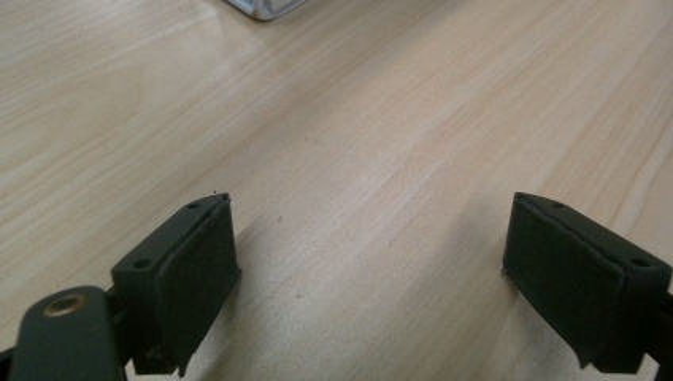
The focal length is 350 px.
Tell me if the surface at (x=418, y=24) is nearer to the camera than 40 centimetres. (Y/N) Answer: Y
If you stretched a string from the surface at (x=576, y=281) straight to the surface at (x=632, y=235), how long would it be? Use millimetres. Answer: 87
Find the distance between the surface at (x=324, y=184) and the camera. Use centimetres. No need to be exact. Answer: 14
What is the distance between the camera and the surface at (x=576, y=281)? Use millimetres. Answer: 69
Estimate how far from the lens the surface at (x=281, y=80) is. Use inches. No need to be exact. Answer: 6
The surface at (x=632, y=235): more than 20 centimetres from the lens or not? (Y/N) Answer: N
